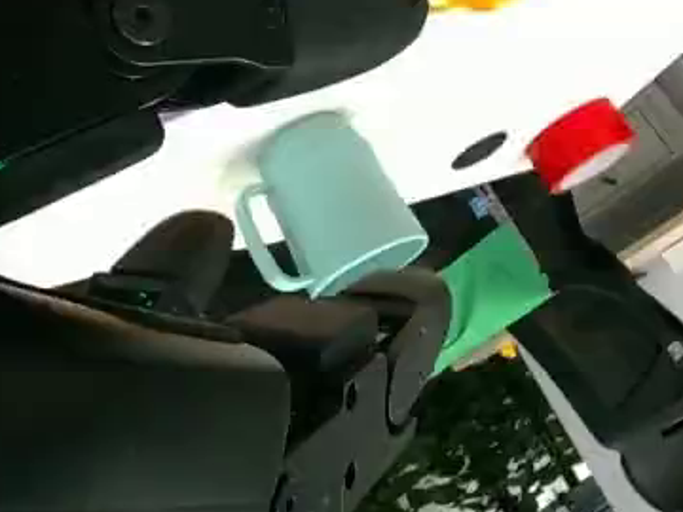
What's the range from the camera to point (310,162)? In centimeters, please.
Approx. 44.2 cm.
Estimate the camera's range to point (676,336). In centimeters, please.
Approx. 152.9 cm.
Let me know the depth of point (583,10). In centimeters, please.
Approx. 50.4 cm.
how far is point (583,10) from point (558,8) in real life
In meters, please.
Approx. 0.030 m.
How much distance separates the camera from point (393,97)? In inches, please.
Approx. 19.2 in.
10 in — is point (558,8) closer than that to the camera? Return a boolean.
False
